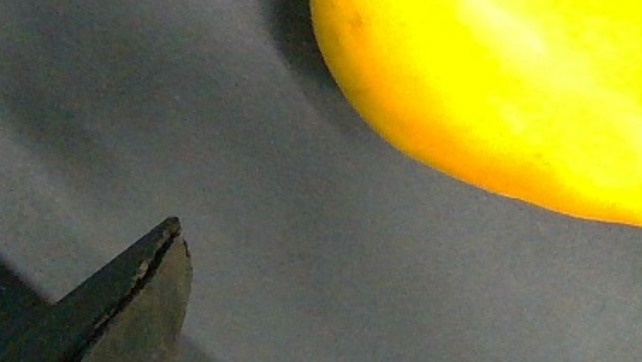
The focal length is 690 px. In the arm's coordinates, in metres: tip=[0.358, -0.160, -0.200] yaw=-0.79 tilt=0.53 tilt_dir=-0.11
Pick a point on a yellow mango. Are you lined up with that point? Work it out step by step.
Yellow mango: at (546, 61)
Spot straight below the gripper: (311, 122)
Offset right in the image ≈ 0.026 m
Offset up in the image ≈ 0.022 m
Image right, in the arm's axes = (cos(yaw), sin(yaw)) = (cos(-0.79), sin(-0.79)) = (0.704, -0.710)
Image up, in the arm's axes = (-sin(yaw), cos(yaw)) = (0.710, 0.704)
Move = offset right · image right + offset up · image up = 0.026 · (0.704, -0.710) + 0.022 · (0.710, 0.704) = (0.034, -0.003) m
Target = tip + move = (0.358, -0.160) + (0.034, -0.003) = (0.392, -0.163) m
Distance to move = √(0.034² + (-0.003)²) = 0.034 m
Lined up (within 0.02 m)? 0.034 ≥ 0.02, so no
